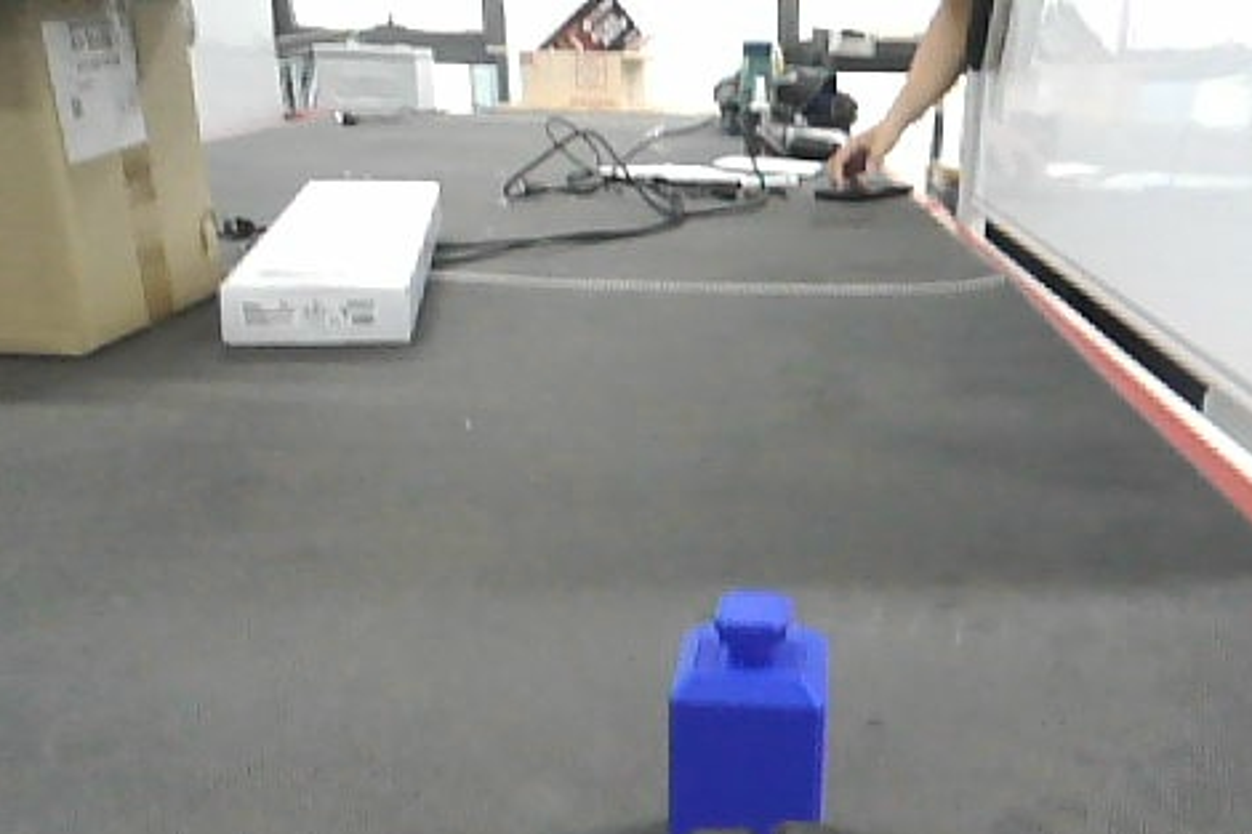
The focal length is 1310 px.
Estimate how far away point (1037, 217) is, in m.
1.42
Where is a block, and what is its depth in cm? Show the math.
Pixel: (749, 723)
Opposite edges: (669, 724), (827, 724)
Span in the image = 827 − 669 = 158 px
Actual span ≈ 4.6 cm
Depth = focal length × actual span / span in the image = 1310 × 4.6 / 158 = 38.1 cm
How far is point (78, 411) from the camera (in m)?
0.87
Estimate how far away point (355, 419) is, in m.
0.87
